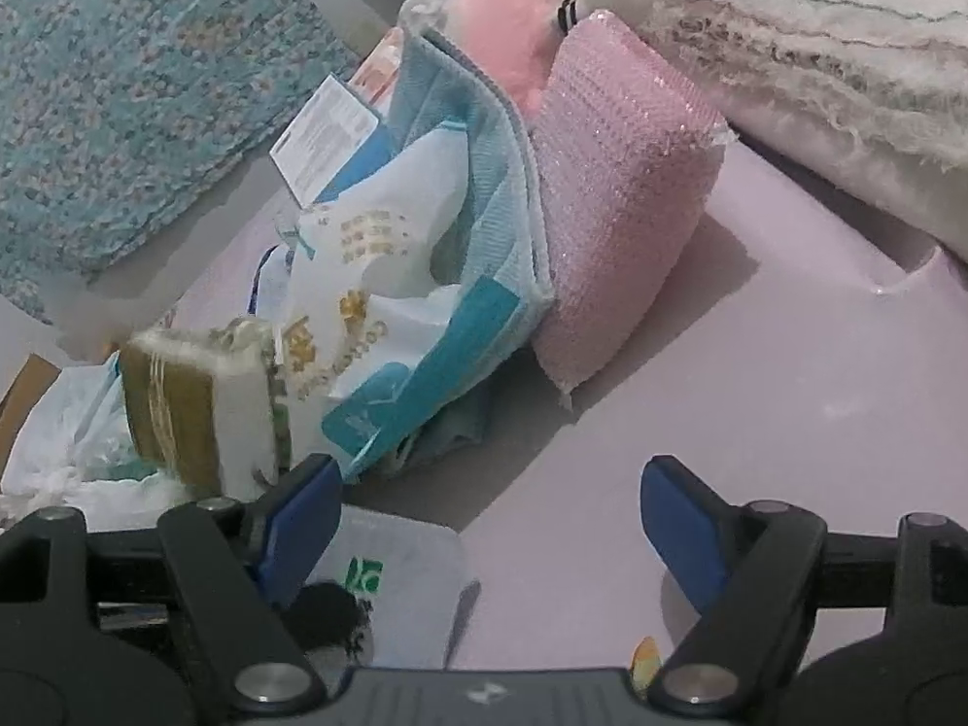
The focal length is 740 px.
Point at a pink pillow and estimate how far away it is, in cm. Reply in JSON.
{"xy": [630, 143], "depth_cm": 19.3}
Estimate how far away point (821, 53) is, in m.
0.20
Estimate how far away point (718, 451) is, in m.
0.18
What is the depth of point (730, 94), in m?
0.26
